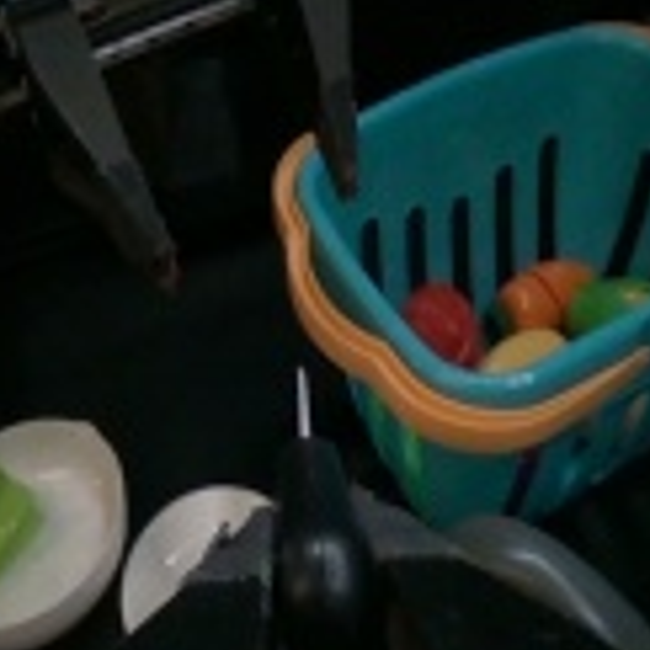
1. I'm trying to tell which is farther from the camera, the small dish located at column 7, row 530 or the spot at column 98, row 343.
spot at column 98, row 343
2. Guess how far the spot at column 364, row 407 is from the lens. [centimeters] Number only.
45.3
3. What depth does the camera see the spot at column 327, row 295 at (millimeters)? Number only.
399
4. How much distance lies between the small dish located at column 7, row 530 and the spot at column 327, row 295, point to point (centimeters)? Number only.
20.5
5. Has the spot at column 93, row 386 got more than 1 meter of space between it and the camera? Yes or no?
no
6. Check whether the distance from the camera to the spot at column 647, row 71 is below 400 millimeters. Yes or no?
no
